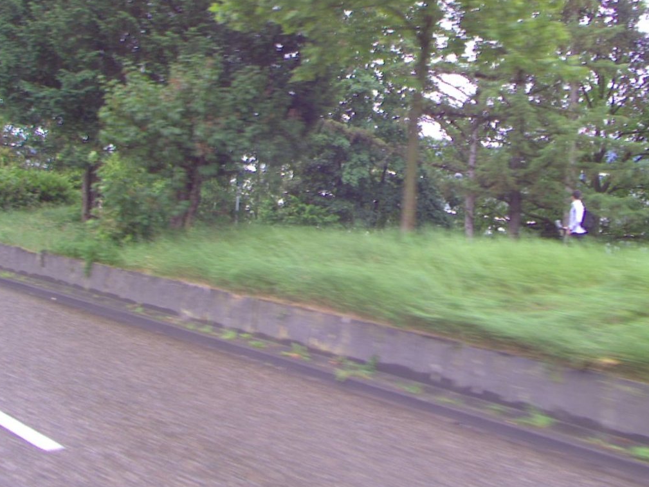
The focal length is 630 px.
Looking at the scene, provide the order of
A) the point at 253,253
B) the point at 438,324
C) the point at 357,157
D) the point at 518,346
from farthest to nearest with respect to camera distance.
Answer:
the point at 357,157
the point at 253,253
the point at 438,324
the point at 518,346

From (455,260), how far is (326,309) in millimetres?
1714

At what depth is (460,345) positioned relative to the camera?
650 cm

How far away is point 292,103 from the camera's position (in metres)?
12.9

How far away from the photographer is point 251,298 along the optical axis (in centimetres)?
842

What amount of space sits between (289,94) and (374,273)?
6773mm

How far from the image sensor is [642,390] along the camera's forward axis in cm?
539

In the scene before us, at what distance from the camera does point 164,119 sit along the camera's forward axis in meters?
10.3

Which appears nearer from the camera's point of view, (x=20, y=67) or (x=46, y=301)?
(x=46, y=301)

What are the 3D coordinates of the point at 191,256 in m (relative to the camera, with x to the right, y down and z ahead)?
(-1.96, 0.18, 9.52)

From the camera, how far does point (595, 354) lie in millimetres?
5636

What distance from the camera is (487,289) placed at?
7.23 meters

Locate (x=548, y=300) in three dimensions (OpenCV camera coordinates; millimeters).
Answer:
(2430, 597, 6748)

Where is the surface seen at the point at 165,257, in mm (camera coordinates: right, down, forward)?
(-2427, 212, 9864)

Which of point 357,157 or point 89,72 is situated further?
point 357,157

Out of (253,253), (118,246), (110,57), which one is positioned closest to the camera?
(253,253)

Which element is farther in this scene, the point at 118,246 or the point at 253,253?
the point at 118,246

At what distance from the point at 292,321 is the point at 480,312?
2.39 meters

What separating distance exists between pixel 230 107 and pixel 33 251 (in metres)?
4.91

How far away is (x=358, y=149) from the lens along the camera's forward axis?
31.2m

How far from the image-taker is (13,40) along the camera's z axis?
42.7 ft

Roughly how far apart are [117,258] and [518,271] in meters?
6.65

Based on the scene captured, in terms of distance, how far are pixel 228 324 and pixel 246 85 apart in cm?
400
